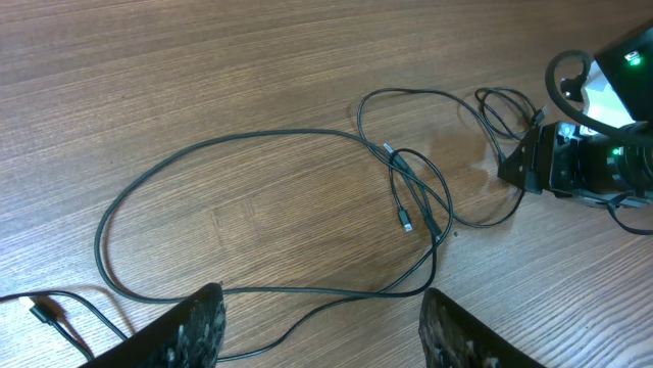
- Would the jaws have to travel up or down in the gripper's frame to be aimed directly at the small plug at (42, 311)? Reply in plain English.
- In the gripper's own frame, the vertical direction toward the small plug at (42, 311) is down.
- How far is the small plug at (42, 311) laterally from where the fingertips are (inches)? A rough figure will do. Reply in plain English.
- Measured sideways from the fingers, the position of the small plug at (42, 311) is 9 inches left.
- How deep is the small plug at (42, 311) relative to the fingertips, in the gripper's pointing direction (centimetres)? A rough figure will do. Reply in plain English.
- The approach-axis offset between the TCP and the small plug at (42, 311) is 12 centimetres.
